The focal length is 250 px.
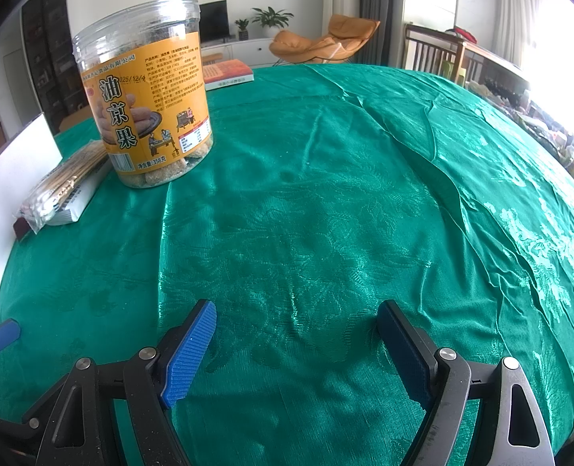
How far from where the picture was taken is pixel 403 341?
8.2cm

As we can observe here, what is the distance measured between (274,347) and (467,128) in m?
0.406

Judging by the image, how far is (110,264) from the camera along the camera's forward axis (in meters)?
0.150

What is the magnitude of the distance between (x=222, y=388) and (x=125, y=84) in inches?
8.16

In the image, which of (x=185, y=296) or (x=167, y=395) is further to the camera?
(x=185, y=296)

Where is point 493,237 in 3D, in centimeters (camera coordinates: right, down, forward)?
(16.6, 0.2, 14.7)

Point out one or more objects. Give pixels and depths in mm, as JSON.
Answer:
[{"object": "book", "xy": [225, 74], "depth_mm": 382}]

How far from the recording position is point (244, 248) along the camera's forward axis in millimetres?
154

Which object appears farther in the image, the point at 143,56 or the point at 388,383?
the point at 143,56

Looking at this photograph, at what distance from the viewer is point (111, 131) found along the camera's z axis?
0.154 metres

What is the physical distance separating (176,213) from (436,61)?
8.826ft

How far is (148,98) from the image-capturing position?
146mm

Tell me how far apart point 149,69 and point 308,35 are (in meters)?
3.105

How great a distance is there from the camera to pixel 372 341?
0.111m

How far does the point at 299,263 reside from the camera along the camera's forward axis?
0.145 meters

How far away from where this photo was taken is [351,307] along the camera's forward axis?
125 mm

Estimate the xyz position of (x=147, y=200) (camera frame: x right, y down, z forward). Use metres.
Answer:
(-0.123, -0.030, 0.192)

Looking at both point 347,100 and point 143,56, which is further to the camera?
point 347,100
